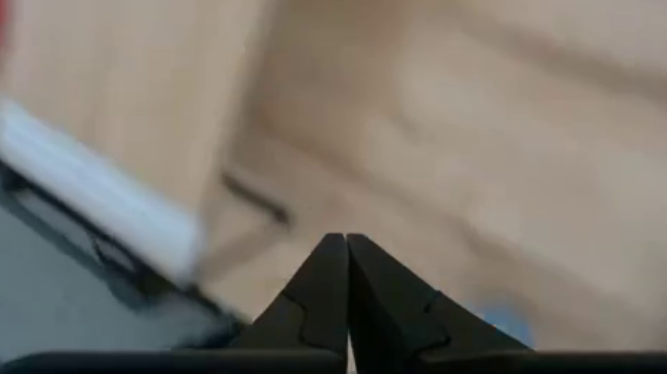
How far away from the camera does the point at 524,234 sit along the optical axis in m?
0.36

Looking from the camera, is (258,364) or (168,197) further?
(168,197)

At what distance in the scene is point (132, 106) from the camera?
0.911ft

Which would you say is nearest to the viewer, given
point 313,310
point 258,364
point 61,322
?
point 258,364

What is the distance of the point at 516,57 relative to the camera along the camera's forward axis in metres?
0.33

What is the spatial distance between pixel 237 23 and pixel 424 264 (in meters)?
0.25

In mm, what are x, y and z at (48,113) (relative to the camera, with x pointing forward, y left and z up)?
(308, 196, 50)

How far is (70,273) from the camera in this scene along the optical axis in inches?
72.15

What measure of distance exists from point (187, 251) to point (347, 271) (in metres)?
0.22

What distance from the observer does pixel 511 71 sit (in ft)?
1.10

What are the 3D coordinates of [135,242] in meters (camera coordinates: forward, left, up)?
(0.300, 0.130, -0.036)

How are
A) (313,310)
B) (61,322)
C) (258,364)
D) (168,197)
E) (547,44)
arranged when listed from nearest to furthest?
(258,364) < (313,310) < (168,197) < (547,44) < (61,322)

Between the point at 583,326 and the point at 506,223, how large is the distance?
94 millimetres

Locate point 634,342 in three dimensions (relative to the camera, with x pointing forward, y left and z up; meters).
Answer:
(0.349, -0.215, -0.112)

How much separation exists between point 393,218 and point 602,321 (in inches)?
6.63

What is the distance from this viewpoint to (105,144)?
11.55 inches

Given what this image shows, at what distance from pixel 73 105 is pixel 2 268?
221.3 centimetres

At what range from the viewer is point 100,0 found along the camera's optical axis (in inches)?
10.57

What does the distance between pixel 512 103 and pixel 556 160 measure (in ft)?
0.17

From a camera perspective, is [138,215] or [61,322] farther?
[61,322]

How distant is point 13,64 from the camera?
0.31m

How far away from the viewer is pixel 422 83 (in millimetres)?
361

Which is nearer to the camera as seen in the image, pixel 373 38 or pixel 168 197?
pixel 168 197
